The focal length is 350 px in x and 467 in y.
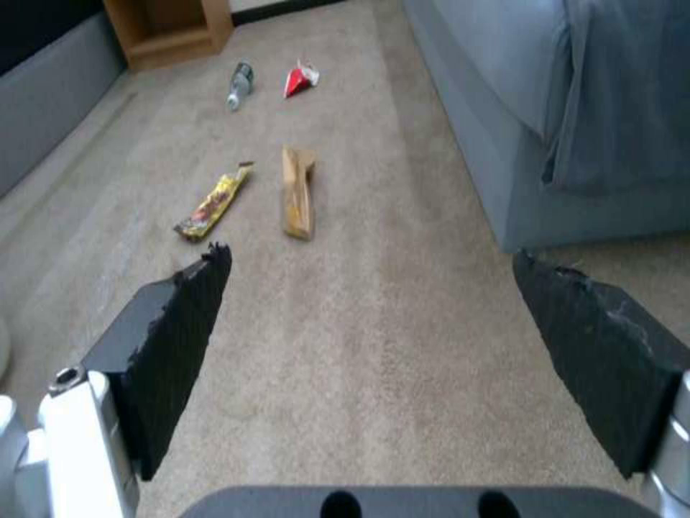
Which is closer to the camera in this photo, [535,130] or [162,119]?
[535,130]

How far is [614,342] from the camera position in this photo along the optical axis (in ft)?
0.271

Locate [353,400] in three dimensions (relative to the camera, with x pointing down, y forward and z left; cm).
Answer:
(13.6, 45.6, -0.9)

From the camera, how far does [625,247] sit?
1.739ft

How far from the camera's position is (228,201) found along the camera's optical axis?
764 mm

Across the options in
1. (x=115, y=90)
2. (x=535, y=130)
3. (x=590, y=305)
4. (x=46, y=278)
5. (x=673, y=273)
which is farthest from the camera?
(x=115, y=90)

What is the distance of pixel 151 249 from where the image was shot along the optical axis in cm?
73.2

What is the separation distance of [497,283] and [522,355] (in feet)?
0.332

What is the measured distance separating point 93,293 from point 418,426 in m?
0.635

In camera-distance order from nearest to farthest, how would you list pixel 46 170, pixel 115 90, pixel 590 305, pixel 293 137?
pixel 590 305 < pixel 293 137 < pixel 46 170 < pixel 115 90

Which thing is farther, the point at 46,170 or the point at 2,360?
the point at 46,170

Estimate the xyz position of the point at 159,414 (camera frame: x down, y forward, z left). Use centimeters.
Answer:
(2.4, 7.3, 3.9)

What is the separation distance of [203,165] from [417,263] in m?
0.627

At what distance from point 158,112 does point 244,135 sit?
43.2 cm

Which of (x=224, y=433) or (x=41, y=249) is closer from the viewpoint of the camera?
(x=224, y=433)

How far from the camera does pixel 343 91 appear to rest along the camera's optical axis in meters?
1.061

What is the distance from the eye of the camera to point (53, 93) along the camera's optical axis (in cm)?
116.9

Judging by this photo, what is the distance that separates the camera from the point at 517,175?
0.480m

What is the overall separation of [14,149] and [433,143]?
1187 mm

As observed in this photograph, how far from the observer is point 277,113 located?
1.038m

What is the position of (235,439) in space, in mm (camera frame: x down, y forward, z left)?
(172, 449, 142)

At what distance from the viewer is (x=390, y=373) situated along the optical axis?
470mm

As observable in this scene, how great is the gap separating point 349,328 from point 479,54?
35.8 cm
